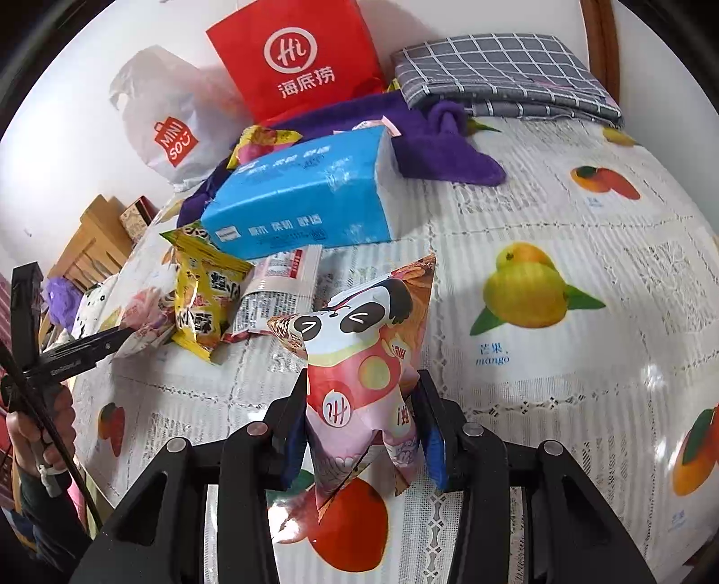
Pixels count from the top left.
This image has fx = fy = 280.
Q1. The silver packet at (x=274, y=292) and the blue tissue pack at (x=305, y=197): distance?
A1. 2.6 in.

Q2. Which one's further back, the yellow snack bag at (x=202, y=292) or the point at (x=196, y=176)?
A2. The point at (x=196, y=176).

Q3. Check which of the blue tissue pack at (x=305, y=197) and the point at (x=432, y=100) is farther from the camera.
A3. The point at (x=432, y=100).

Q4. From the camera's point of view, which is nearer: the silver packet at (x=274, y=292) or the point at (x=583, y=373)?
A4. The point at (x=583, y=373).

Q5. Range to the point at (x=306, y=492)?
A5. 4.5 in.

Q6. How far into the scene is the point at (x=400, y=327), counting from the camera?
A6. 3.5 in.

